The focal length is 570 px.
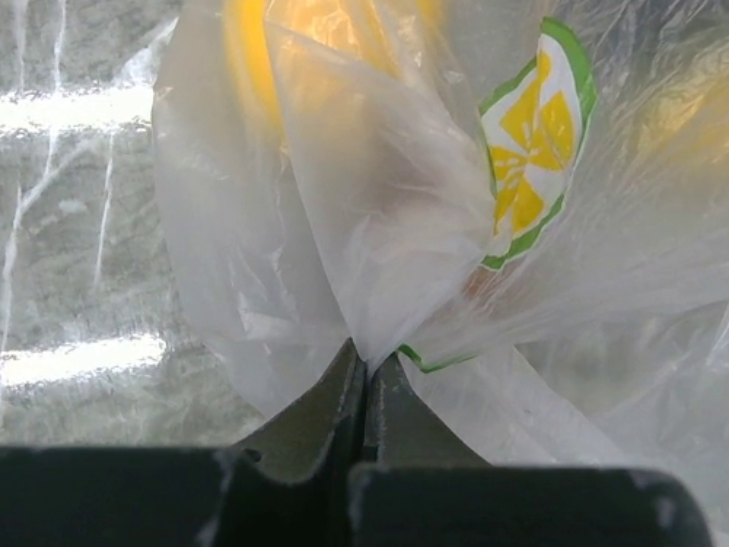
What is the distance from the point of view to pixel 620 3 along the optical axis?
0.246 metres

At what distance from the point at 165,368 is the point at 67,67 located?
118mm

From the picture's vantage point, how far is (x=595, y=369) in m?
0.280

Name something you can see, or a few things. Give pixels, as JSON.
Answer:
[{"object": "plastic bag", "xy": [413, 223]}]

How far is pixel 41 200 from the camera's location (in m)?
0.217

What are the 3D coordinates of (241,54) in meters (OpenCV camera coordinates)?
(-0.045, -0.080, 0.214)

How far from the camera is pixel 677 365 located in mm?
284

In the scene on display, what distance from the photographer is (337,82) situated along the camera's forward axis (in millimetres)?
208

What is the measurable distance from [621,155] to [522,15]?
77 mm

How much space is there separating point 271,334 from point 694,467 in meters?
0.236

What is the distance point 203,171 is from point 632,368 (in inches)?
8.83

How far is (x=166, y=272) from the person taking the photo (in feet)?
0.754

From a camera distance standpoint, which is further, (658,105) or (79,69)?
(658,105)

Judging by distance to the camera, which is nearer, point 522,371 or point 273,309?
point 273,309

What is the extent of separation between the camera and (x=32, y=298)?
0.222 metres

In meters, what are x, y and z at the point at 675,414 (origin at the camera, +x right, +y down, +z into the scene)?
(0.163, 0.074, 0.287)

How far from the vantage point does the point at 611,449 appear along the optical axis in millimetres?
284

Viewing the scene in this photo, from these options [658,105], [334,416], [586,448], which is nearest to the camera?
[334,416]
